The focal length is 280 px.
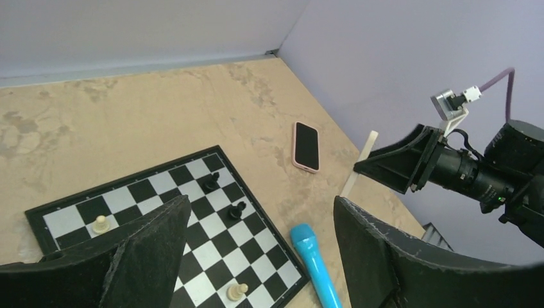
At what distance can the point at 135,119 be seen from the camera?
20.93 inches

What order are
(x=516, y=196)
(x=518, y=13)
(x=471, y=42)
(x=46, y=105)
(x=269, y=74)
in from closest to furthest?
(x=516, y=196) < (x=46, y=105) < (x=518, y=13) < (x=471, y=42) < (x=269, y=74)

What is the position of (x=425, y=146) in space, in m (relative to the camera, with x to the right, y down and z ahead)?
(0.207, -0.014, 0.380)

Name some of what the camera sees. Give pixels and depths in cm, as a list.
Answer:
- pink case (306, 146): 71.8 cm
- white strip (368, 146): 42.6 cm

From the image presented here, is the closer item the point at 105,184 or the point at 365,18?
the point at 105,184

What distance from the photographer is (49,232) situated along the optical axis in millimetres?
354

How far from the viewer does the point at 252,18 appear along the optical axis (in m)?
0.73

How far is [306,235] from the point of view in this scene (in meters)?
0.52

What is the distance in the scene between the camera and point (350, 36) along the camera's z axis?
2.568 ft

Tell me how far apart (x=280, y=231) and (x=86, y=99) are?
0.44 meters

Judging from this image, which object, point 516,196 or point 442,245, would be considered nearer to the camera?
point 516,196

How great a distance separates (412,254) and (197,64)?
73.2 cm

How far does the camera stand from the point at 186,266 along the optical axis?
41.1cm

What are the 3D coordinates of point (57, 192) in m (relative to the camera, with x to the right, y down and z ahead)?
(-0.322, 0.054, 0.401)

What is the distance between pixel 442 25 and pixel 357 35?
8.36 inches

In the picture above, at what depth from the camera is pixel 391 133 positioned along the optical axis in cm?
79.1

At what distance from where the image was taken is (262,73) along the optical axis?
824 mm

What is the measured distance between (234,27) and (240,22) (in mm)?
22
